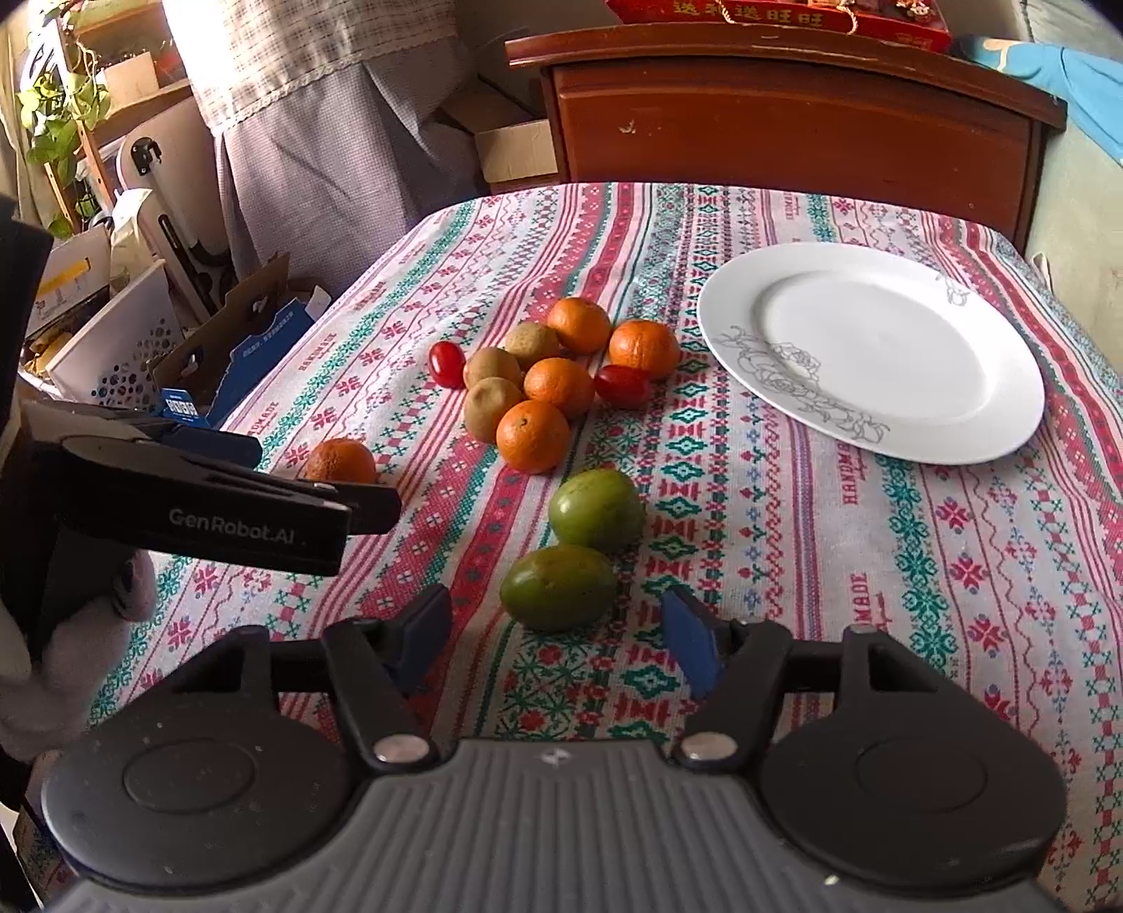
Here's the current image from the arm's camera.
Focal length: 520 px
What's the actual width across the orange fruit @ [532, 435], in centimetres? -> Around 3.0 centimetres, I'd say.
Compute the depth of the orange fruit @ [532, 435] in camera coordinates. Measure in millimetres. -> About 206 millimetres from the camera.
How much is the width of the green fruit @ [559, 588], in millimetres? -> About 36 millimetres.
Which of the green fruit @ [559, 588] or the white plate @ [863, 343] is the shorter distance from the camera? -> That's the green fruit.
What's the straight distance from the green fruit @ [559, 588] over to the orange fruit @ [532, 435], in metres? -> About 0.071 metres.
